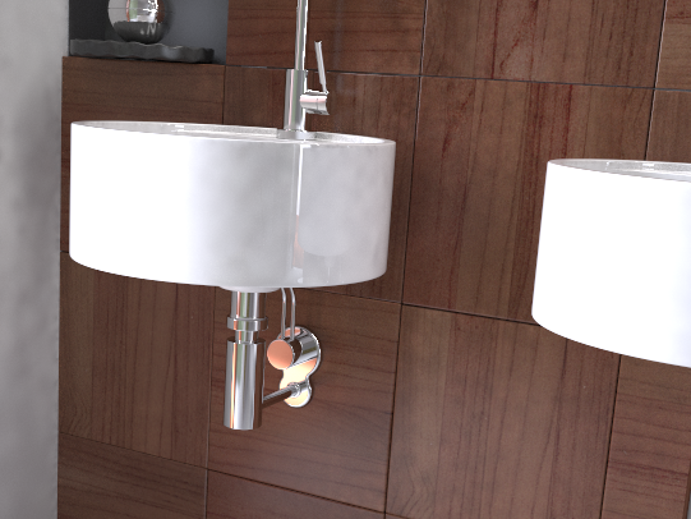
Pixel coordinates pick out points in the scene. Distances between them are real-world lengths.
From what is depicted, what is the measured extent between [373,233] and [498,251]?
0.76 feet

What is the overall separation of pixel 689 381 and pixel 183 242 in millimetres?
666

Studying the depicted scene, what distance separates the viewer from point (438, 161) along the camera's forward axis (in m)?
1.58

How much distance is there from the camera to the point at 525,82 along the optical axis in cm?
151

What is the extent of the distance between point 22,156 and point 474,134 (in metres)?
0.73

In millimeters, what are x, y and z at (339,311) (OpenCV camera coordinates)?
(-10, 76, 1666)

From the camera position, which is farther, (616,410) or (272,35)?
(272,35)

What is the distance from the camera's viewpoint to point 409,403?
163 cm

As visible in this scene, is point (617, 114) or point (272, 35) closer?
point (617, 114)

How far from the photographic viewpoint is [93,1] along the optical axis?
6.28ft

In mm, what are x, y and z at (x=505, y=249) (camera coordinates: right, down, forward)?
(216, -12, 1544)

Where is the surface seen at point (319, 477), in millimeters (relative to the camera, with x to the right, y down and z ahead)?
(-39, 332, 1710)

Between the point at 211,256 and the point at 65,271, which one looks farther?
the point at 65,271

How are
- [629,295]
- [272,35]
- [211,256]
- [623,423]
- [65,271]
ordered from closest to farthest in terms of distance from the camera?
[629,295]
[211,256]
[623,423]
[272,35]
[65,271]

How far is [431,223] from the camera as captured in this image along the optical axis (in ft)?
5.21

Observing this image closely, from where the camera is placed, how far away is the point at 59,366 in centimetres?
193

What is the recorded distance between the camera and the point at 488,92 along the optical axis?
1.53 meters

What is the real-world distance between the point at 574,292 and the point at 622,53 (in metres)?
0.45

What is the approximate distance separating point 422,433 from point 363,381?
116 millimetres

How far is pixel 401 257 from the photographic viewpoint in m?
1.61

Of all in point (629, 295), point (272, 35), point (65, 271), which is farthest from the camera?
point (65, 271)

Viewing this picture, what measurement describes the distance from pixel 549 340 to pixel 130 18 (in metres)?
0.78

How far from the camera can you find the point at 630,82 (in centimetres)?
145
